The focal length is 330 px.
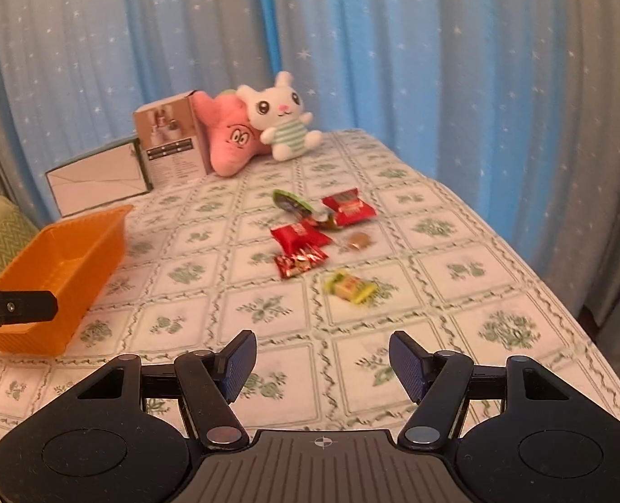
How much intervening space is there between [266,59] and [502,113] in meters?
0.66

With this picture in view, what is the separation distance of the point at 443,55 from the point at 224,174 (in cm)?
64.2

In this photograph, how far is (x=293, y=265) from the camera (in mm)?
358

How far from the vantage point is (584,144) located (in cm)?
73.9

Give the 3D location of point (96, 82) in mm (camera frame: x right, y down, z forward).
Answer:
(-716, -565, 857)

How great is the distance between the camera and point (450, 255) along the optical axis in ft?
1.12

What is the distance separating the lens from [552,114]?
760 mm

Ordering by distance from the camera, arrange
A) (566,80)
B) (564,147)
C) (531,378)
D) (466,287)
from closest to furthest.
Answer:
(531,378) < (466,287) < (566,80) < (564,147)

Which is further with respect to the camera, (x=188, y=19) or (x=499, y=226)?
(x=499, y=226)

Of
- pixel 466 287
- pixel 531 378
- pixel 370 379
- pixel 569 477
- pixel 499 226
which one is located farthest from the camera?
pixel 499 226

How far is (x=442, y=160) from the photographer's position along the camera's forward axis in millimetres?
905

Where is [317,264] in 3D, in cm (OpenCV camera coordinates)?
(0.8, 1.4, 36.9)

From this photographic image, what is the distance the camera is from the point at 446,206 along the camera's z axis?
43.1 centimetres

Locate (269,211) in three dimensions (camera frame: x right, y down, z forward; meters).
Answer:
(-0.059, -0.059, 0.495)

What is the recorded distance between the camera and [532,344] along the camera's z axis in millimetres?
222

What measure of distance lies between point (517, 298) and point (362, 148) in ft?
1.62

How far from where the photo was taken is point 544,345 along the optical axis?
0.22 meters

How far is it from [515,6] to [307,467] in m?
1.05

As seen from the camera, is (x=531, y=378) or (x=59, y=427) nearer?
(x=59, y=427)

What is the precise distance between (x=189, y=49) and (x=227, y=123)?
1.276ft

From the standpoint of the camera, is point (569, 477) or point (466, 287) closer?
point (569, 477)

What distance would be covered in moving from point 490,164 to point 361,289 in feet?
2.54

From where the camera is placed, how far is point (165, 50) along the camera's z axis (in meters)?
0.80
